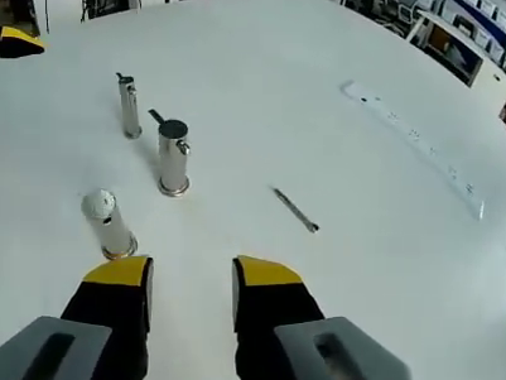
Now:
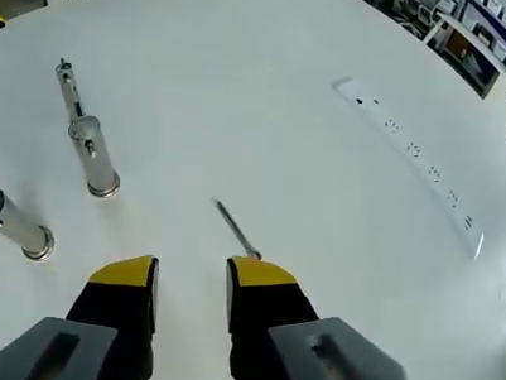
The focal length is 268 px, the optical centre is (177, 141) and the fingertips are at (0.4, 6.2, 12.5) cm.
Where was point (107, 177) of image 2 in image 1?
[181, 177]
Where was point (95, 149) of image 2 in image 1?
[185, 148]
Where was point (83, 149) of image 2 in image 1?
[173, 149]
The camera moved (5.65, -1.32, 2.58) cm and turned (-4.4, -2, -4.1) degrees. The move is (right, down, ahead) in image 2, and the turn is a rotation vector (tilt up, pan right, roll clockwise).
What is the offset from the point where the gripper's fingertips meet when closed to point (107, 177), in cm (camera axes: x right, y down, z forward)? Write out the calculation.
Match in image 1: (181, 177)
Lens distortion: small
Without the rotation = (181, 177) rotated by (4.4, 2, 4.1) degrees = (188, 157)
Parallax in x = 188 − 107 = 81 px
Pixels from centre = 188 − 177 = 11 px
Depth = (focal length × move right − pixels from centre × move ahead) / parallax = (268 × 5.65 − 11 × 2.58) / 81 = (1514.2 − 28.38) / 81 = 1485.82 / 81 = 18.3 cm
Right of the camera ≈ -4.9 cm
Down from the camera ≈ 2.6 cm
Offset = (right, down, depth) − fingertips = (-4.9, 2.6, 18.3) − (0.4, 6.2, 12.5) = (-5.3, -3.6, 5.8) cm
Between the fingers? no
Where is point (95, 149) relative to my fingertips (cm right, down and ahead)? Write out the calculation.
Match in image 1: (185, 148)
Lens distortion: small
Without the rotation = (185, 148) rotated by (4.4, 2, 4.1) degrees = (195, 128)
Parallax in x = 195 − 95 = 100 px
Pixels from centre = 195 − 177 = 18 px
Depth = (focal length × move right − pixels from centre × move ahead) / parallax = (268 × 5.65 − 18 × 2.58) / 100 = (1514.2 − 46.44) / 100 = 1467.76 / 100 = 14.7 cm
Right of the camera = (x − centre x) × depth / focal length = (95 − 177) × 14.7 / 268 = -4.5 cm
Down from the camera = (y − centre y) × depth / focal length = (149 − 141) × 14.7 / 268 = 0.4 cm
Offset = (right, down, depth) − fingertips = (-4.5, 0.4, 14.7) − (0.4, 6.2, 12.5) = (-4.9, -5.8, 2.2) cm
Between the fingers? no
